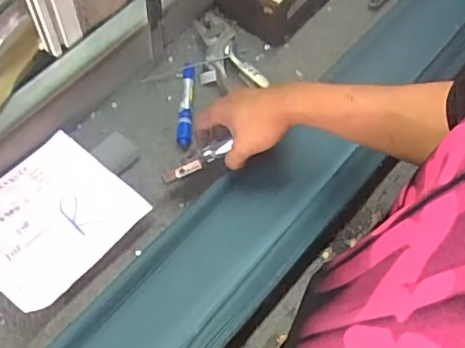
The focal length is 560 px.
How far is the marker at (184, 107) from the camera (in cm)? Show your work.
Edges: (187, 64), (184, 151)
Actual size parallel to the image plane ≈ 11.8 cm
Size in pixels = √((187 − 184)² + (151 − 64)²) = 87 px
Distance = focal length × actual size / size in pixels = 560 × 11.8 / 87 = 76.0 cm
